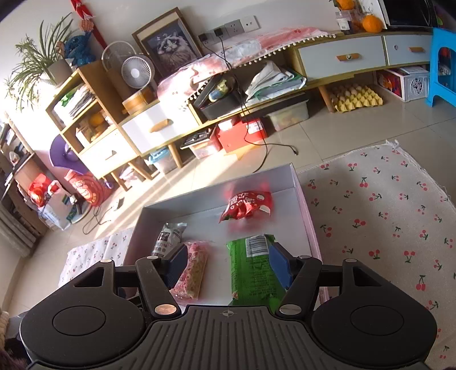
<question>Would the red pack at (246, 205) have to shift left in the image to move horizontally toward the cookie pack at (168, 238)? Answer in JSON.</question>
<answer>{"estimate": "yes"}</answer>
<question>Suppose the green pack at (254, 265) were placed in the cookie pack at (168, 238)'s spot. Would it appear larger in the camera image than it does now? Answer in JSON.</question>
<answer>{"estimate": "no"}</answer>
<question>Measuring how far the cookie pack at (168, 238) is from the red pack at (246, 205), with the tape's end hooked on the cookie pack at (168, 238), which way does the tape run across the photo: left or right? Answer in JSON.</question>
<answer>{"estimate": "right"}</answer>
<question>Would the green pack at (254, 265) need a longer hook than the red pack at (246, 205) to pull it in to the camera? Answer in JSON.</question>
<answer>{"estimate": "no"}</answer>
